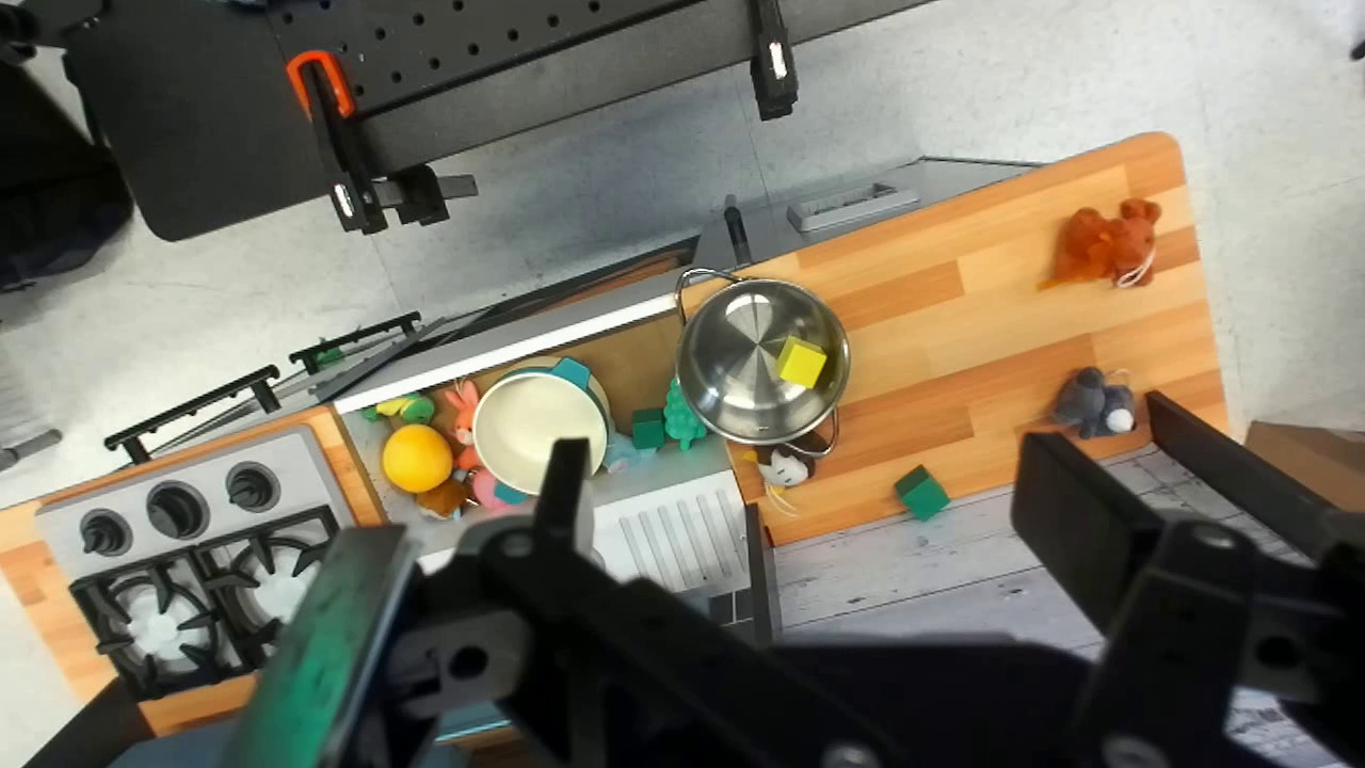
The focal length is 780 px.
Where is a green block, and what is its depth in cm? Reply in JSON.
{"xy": [921, 494], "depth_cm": 68.6}
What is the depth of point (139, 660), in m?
0.788
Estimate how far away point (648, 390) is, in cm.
76.9
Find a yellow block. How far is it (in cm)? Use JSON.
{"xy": [803, 355], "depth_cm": 63.1}
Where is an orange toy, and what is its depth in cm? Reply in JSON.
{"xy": [1106, 246], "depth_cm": 61.2}
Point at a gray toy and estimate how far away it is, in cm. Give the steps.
Location: (1096, 409)
Opposite edges: (1064, 387), (1132, 429)
Size in the image = √((1132 - 1064)² + (429 - 387)²) = 80 px
Actual size ≈ 6.3 cm
Depth = focal length · actual size / size in the image = 780 · 6.3 / 80 = 61.4 cm
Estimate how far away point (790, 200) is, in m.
1.232
